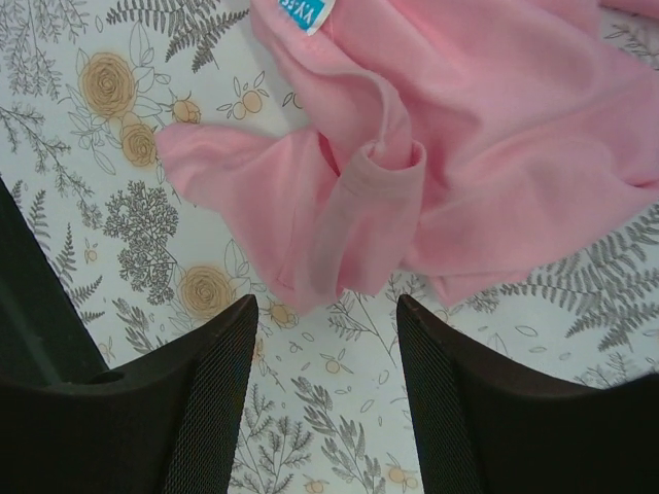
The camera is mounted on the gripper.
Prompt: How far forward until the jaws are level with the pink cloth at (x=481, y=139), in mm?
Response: Looks like 72 millimeters.

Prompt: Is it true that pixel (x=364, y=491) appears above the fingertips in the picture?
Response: No.

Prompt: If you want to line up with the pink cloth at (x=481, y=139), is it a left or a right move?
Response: For the pink cloth at (x=481, y=139), it's right.

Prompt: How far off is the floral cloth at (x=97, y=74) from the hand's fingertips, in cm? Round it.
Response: It's 22 centimeters.

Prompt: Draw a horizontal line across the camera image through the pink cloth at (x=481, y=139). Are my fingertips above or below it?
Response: The fingertips appear below the pink cloth at (x=481, y=139) in the camera image.

